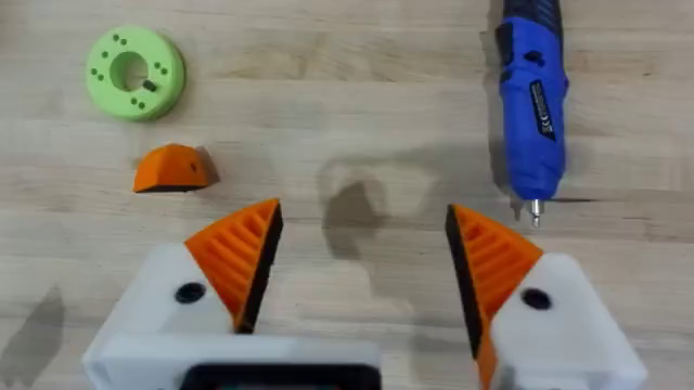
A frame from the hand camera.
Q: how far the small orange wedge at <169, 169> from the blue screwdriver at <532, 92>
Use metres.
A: 0.301 metres
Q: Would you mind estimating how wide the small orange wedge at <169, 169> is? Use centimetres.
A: 4.1 centimetres
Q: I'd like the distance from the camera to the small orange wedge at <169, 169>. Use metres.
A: 0.321 metres
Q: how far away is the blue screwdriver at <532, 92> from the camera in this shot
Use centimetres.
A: 32.3 centimetres
